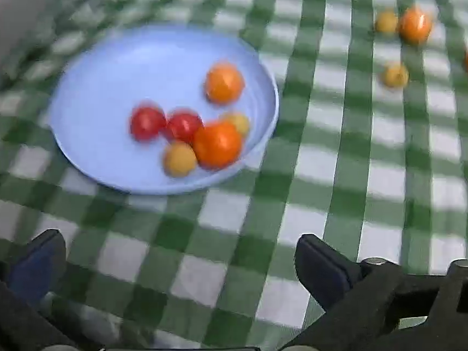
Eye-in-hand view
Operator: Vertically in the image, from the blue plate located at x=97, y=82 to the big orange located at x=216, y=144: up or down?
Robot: down
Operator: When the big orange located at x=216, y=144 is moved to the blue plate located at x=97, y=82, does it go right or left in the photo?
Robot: left
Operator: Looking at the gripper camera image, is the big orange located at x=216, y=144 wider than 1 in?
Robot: yes
